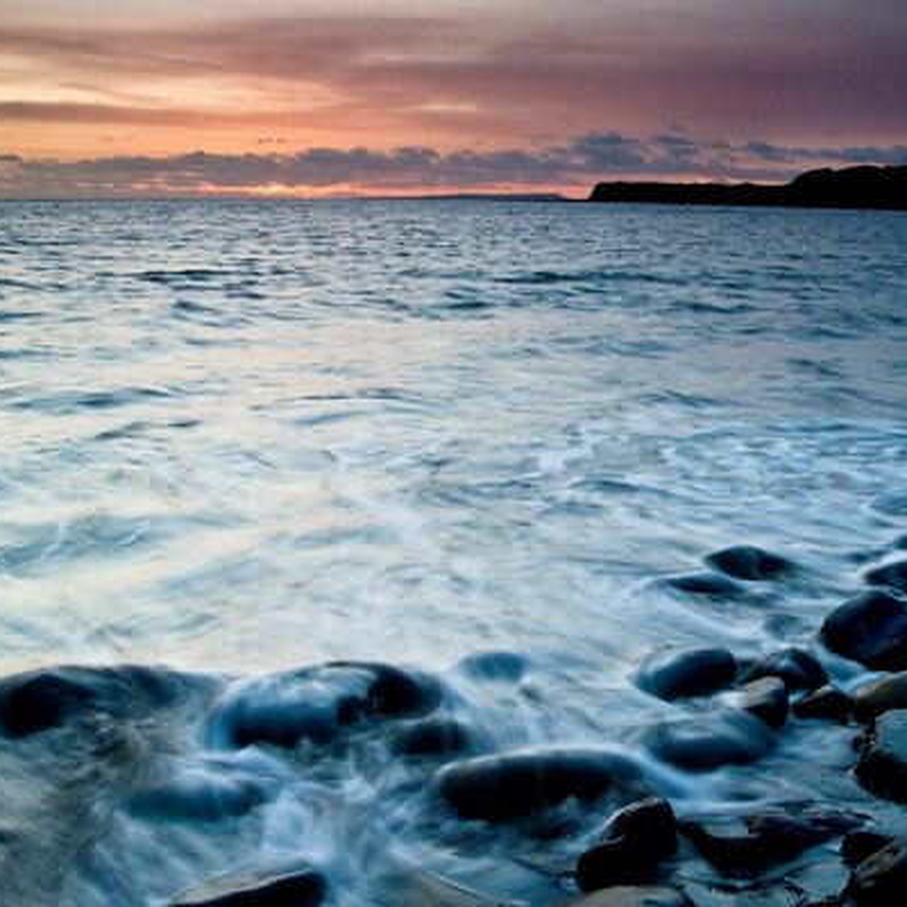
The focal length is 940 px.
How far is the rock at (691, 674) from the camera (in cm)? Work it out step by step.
Endpoints: (631, 681), (737, 663)
Actual size ≈ 37.0 cm
Size in the image = √((737 − 631)² + (681 − 663)²) = 108 px
Depth = focal length × actual size ÷ size in the image = 940 × 37.0 ÷ 108 = 322.0 cm
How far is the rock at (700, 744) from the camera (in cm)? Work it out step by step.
Endpoints: (648, 752), (772, 730)
Actual size ≈ 37.6 cm
Size in the image = √((772 − 648)² + (752 − 730)²) = 126 px
Depth = focal length × actual size ÷ size in the image = 940 × 37.6 ÷ 126 = 280.5 cm
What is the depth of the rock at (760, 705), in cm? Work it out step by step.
Endpoints: (772, 676), (772, 729)
Actual size ≈ 16.5 cm
Size in the image = 729 − 676 = 53 px
Depth = focal length × actual size ÷ size in the image = 940 × 16.5 ÷ 53 = 292.6 cm
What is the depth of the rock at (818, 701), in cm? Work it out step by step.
Endpoints: (792, 703), (851, 709)
Actual size ≈ 18.8 cm
Size in the image = √((851 − 792)² + (709 − 703)²) = 59 px
Depth = focal length × actual size ÷ size in the image = 940 × 18.8 ÷ 59 = 299.5 cm
